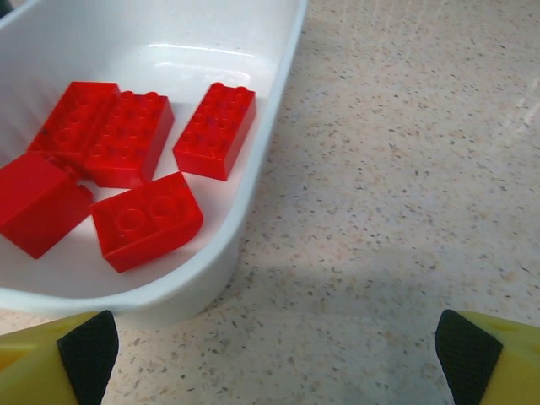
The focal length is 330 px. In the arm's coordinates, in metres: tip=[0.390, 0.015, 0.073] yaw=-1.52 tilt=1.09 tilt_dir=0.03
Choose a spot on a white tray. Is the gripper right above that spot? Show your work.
White tray: at (170, 290)
Where the gripper would land: (272, 369)
Error right in the picture ≈ -0.031 m
Error up in the picture ≈ 0.010 m
Picture right, in the arm's axes = (cos(yaw), sin(yaw)) = (cos(-1.52), sin(-1.52)) = (0.051, -0.999)
Picture up, in the arm's axes = (-sin(yaw), cos(yaw)) = (0.999, 0.051)
Move = error right · picture right + error up · picture up = -0.031 · (0.051, -0.999) + 0.010 · (0.999, 0.051) = (0.008, 0.031) m
Target = tip + move = (0.390, 0.015) + (0.008, 0.031) = (0.398, 0.046) m
Distance to move = √(0.008² + 0.031²) = 0.032 m
Lined up (within 0.02 m)? 0.032 ≥ 0.02, so no
